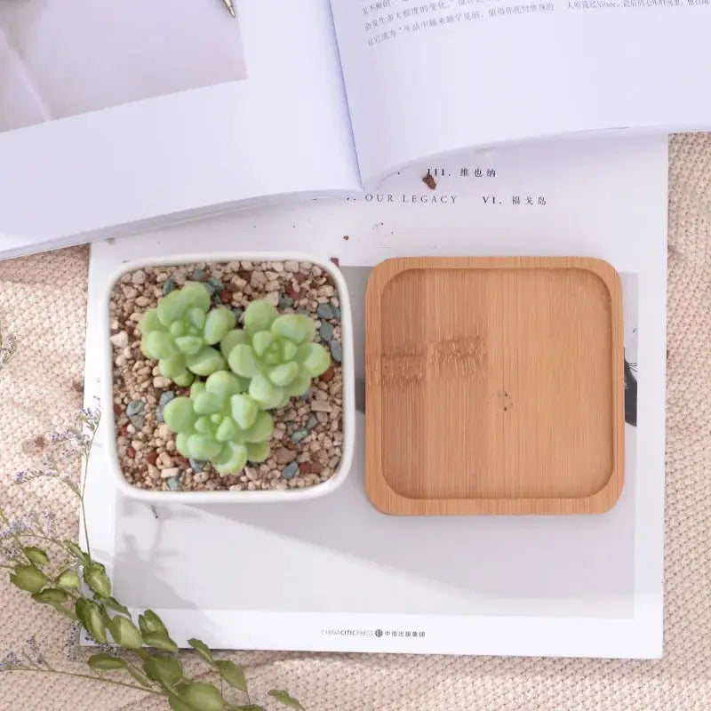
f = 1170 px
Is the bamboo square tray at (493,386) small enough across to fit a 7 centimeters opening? No
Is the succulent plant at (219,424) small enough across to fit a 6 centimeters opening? Yes
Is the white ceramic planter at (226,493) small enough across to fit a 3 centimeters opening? No
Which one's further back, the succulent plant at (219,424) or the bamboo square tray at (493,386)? bamboo square tray
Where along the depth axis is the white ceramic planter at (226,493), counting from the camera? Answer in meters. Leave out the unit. 0.355
